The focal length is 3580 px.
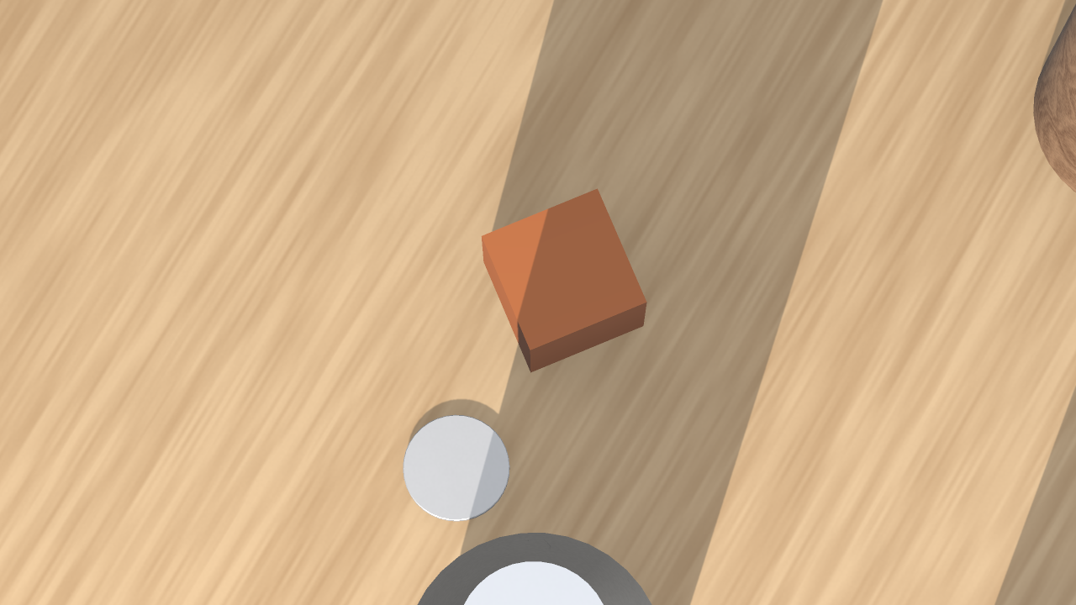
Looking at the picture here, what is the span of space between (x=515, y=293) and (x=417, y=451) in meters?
0.049

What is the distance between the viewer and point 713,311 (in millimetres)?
866

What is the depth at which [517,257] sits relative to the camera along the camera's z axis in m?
0.838

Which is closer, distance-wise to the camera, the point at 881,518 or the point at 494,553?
the point at 494,553

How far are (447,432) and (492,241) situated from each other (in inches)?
1.99

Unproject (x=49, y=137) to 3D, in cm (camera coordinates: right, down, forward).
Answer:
(-11.9, -4.0, 87.5)

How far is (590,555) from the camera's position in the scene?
29.00 inches

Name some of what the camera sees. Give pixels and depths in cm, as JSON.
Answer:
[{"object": "cube", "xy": [564, 280], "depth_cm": 83.7}]

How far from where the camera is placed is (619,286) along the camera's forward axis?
0.837 metres

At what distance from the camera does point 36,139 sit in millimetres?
875

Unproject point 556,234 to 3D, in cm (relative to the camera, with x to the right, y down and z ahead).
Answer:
(0.4, -1.6, 83.9)

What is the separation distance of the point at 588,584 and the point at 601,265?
6.27 inches

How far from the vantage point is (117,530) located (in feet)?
2.808

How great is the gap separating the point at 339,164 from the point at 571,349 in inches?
2.93

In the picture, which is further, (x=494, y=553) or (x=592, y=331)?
(x=592, y=331)

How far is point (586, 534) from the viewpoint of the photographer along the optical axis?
2.806 ft

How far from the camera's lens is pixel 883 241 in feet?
2.852
